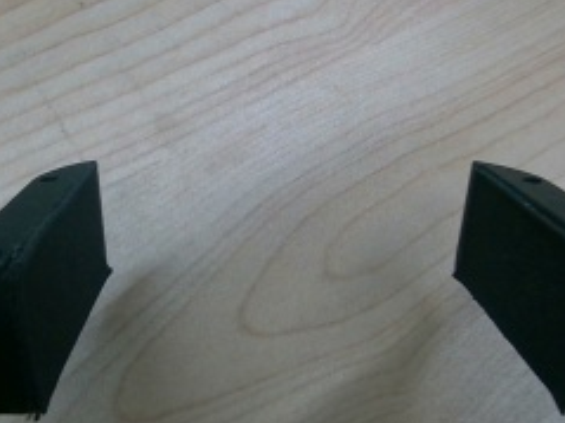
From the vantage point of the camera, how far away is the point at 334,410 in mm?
103

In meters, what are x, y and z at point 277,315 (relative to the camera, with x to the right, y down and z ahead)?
(-0.001, 0.022, 0.110)

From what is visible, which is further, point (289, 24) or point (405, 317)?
point (289, 24)

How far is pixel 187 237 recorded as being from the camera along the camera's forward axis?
0.115 m

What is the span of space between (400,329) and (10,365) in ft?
0.246

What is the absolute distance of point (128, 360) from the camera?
0.103 meters

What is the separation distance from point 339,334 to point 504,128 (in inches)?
2.72

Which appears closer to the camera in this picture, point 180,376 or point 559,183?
point 180,376

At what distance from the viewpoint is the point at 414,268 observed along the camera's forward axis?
0.116 m

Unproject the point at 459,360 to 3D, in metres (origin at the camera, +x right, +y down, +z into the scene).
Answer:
(0.036, 0.030, 0.109)

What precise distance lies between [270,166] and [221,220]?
18 millimetres

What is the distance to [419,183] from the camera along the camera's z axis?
0.125 metres

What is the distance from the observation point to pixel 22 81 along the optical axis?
0.421ft

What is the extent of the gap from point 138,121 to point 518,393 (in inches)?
4.08

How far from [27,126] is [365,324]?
9.4 centimetres

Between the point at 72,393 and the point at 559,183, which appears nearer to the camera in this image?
the point at 72,393

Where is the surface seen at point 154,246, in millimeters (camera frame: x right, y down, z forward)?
(-29, 8, 113)

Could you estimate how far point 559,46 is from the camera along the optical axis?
0.147 metres

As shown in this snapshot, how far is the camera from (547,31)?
14.9 cm

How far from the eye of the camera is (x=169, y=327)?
0.349ft

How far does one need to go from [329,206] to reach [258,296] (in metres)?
0.027
